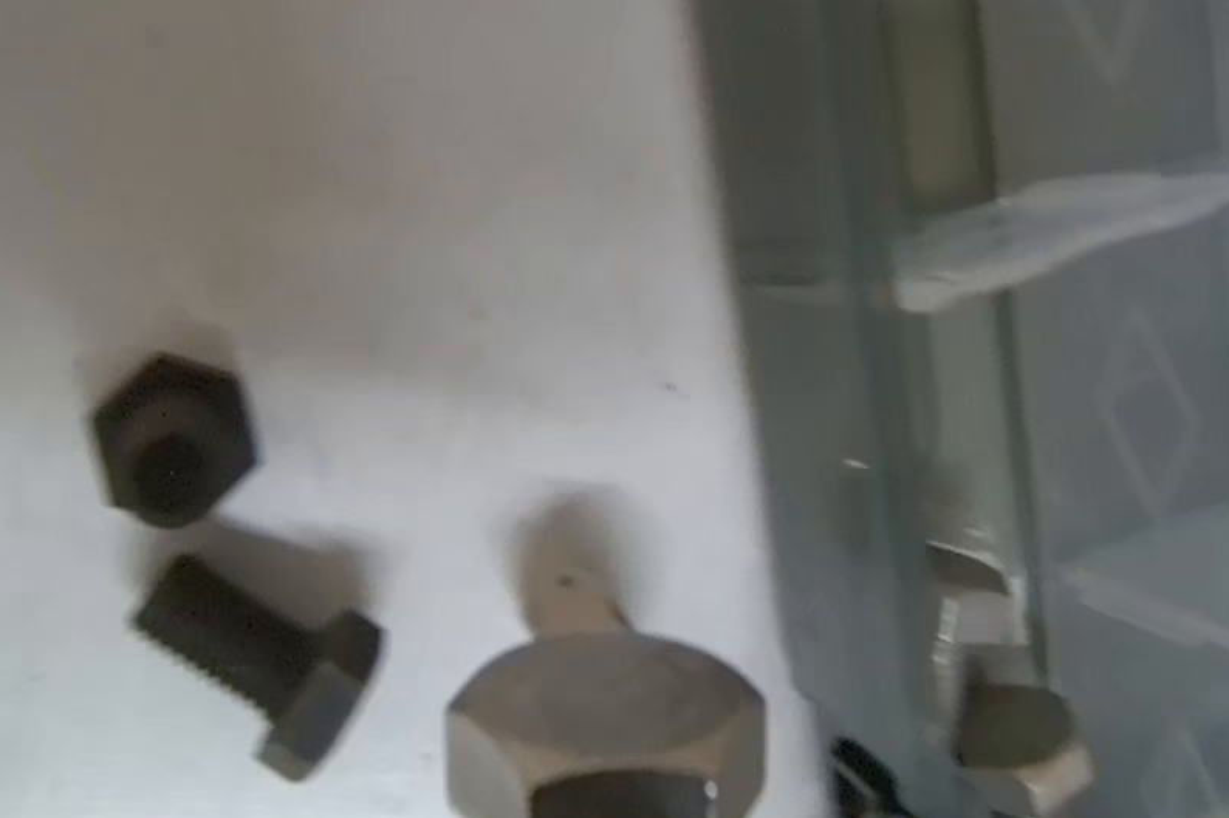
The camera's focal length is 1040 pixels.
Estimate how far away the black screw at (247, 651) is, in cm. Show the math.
Physical span ≈ 3.3 cm
Opposite edges: (149, 596), (351, 711)
Span in pixels = √((351 − 149)² + (711 − 596)²) = 232 px
Distance from the camera = focal length × physical span ÷ span in pixels = 1040 × 3.3 ÷ 232 = 14.8 cm
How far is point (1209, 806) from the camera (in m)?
0.186
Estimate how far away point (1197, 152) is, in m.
0.163
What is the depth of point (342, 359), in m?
0.167
